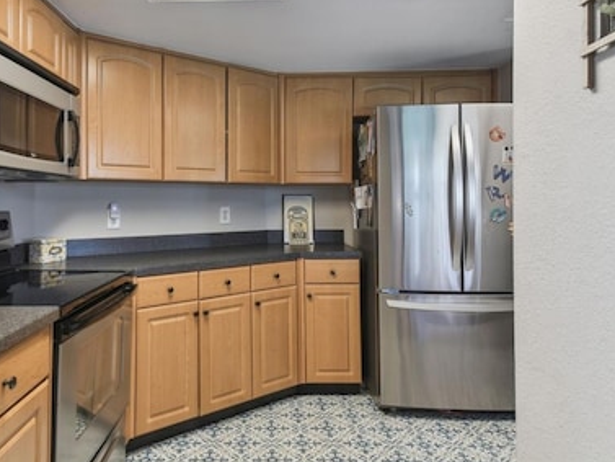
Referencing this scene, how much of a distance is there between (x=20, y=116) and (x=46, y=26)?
50 cm

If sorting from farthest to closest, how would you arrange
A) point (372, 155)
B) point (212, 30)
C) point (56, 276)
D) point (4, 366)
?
point (372, 155) → point (212, 30) → point (56, 276) → point (4, 366)

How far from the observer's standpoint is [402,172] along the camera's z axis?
2.44m

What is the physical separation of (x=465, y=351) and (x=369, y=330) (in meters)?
0.52

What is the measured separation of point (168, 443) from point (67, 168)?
137cm

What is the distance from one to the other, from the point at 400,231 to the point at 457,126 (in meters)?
0.61

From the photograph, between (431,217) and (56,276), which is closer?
(56,276)

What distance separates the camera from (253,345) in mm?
2510

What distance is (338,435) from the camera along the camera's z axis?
231 centimetres

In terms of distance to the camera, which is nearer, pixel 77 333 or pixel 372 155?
pixel 77 333

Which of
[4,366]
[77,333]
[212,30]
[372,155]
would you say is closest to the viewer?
[4,366]

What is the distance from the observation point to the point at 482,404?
2570 millimetres

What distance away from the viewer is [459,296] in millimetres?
2503

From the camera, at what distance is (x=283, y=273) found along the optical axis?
8.66ft

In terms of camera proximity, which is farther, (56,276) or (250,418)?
(250,418)

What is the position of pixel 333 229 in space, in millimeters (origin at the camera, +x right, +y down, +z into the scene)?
(170, -22, 3307)

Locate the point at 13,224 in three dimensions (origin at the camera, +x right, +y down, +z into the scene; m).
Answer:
(-1.42, -0.03, 2.04)

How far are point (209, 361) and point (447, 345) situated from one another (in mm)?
1247

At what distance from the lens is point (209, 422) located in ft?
7.72

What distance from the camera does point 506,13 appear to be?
2094 mm

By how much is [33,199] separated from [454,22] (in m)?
2.26

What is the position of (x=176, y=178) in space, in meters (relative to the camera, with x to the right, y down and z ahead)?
(-0.74, -0.30, 2.47)

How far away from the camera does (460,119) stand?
241 cm
